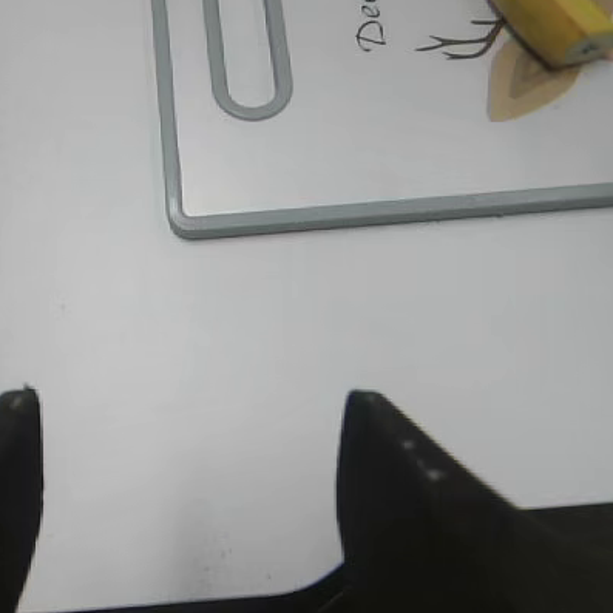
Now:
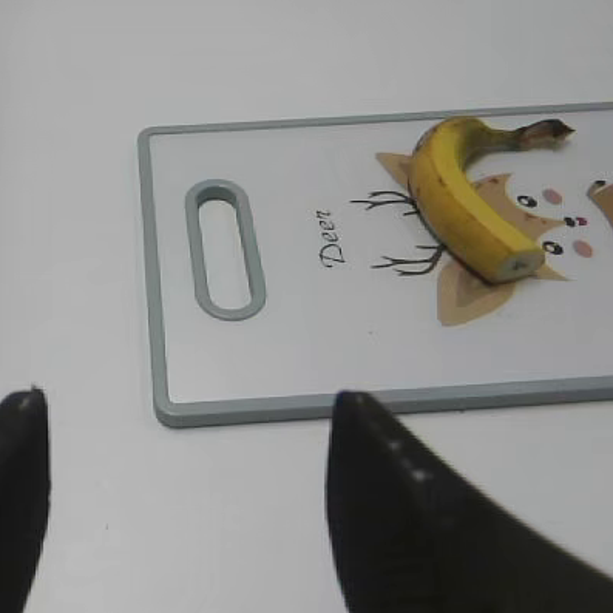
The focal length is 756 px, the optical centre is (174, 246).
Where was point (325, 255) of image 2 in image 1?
[363, 36]
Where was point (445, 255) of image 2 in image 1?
[504, 32]
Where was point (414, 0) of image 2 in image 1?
out of view
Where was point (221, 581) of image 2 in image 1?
[236, 395]
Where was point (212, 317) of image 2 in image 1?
[230, 116]
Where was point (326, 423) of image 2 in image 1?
[355, 234]
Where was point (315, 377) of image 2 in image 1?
[345, 183]
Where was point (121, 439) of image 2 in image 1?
[133, 253]
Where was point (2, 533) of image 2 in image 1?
on the gripper
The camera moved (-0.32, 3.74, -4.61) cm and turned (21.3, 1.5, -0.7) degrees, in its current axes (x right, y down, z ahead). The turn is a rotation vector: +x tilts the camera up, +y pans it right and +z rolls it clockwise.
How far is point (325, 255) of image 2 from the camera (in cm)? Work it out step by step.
In image 1: (363, 36)
Lens distortion: small
Without the rotation = (363, 36) rotated by (-21.3, -1.5, 0.7) degrees = (337, 325)
Disparity in y = 325 - 255 = 70 px
Pixels from centre = 325 - 246 = 79 px
Depth = (focal length × move down - pixels from centre × move ahead) / disparity = (756 × 3.74 - 79 × (-4.61)) / 70 = (2827.44 - (-364.19)) / 70 = 3191.63 / 70 = 45.6 cm
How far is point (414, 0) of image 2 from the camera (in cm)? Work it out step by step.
In image 1: out of view, so can't triangulate
Depth by eye ≈ 65.3 cm
